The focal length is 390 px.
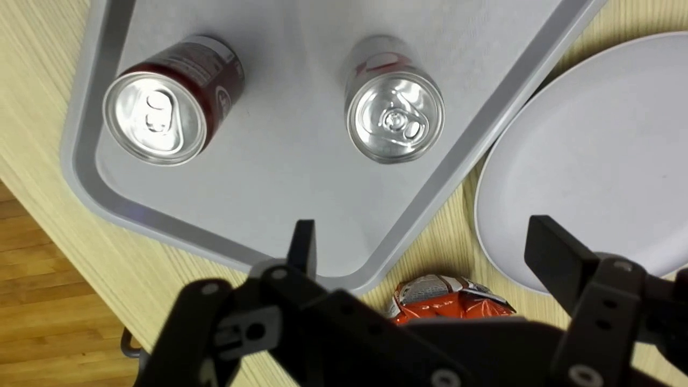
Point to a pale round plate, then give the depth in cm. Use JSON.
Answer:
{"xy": [591, 139], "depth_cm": 33.8}

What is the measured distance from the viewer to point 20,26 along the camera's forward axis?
0.286 metres

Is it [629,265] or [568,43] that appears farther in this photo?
[568,43]

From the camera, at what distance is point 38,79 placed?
1.000ft

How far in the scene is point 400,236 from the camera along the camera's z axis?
1.228 ft

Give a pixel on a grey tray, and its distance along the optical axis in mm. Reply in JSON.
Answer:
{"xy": [440, 196], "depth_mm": 347}

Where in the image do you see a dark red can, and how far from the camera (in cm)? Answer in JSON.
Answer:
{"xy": [172, 105], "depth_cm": 20.9}

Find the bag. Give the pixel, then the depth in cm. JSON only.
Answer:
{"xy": [451, 303], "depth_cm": 35.1}

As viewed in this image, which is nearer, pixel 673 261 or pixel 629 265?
pixel 629 265

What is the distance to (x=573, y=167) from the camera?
1.152 feet

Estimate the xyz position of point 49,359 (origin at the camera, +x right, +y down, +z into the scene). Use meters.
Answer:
(-1.202, 0.687, 1.583)

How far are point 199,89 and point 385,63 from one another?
103 mm

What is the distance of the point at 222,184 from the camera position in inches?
13.91

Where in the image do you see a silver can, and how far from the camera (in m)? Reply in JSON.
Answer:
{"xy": [395, 121], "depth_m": 0.216}

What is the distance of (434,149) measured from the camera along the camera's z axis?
339mm

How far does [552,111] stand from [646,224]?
0.170m

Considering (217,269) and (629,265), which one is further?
(217,269)

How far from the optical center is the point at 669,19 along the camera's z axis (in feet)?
0.960

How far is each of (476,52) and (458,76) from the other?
21 millimetres

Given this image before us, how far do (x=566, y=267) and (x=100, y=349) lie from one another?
188.0cm

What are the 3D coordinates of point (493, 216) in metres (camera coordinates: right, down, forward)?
(0.139, 0.026, 0.373)

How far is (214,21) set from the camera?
0.284 metres
